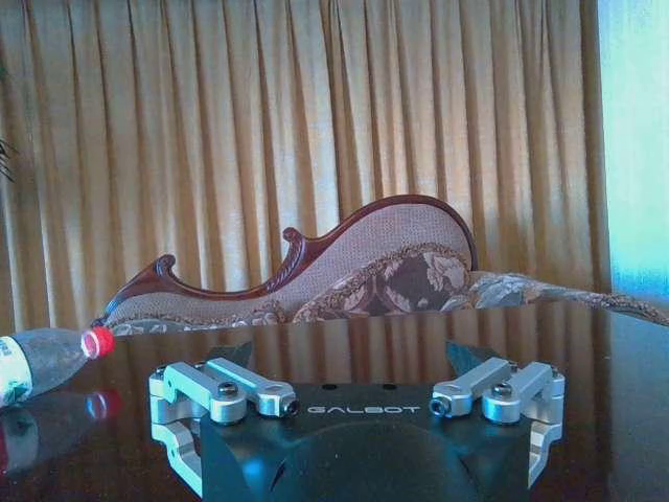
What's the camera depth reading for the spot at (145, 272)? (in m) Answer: 1.79 metres
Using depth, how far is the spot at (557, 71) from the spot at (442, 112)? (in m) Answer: 0.72 metres
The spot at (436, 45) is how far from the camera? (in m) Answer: 2.34 metres
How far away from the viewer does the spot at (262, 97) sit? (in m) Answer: 2.30 metres
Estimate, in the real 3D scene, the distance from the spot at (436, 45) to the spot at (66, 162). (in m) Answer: 2.21 metres
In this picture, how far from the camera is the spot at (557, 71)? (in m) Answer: 2.37 metres
